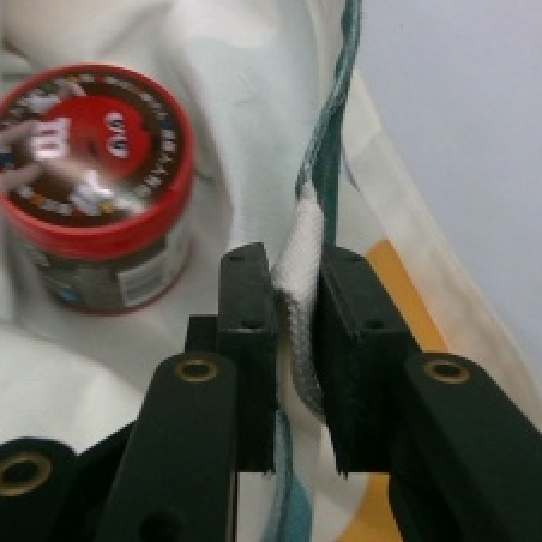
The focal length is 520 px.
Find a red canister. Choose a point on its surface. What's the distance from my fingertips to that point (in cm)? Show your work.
Where the fingertips would meet: pixel (284, 284), depth ≈ 11.2 cm
Red canister: pixel (85, 161), depth ≈ 15.3 cm
Forward = object depth - fingertip depth = 15.3 - 11.2 = 4.1 cm
Right of the fingertips ≈ -5.5 cm
Down from the fingertips ≈ -3.4 cm
Straight-line distance = √(forward² + right² + down²) = √(4.1² + (-5.5)² + (-3.4)²) = 7.7 cm
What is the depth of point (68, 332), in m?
0.205
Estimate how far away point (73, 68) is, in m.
0.170
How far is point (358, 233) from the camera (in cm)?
23.4
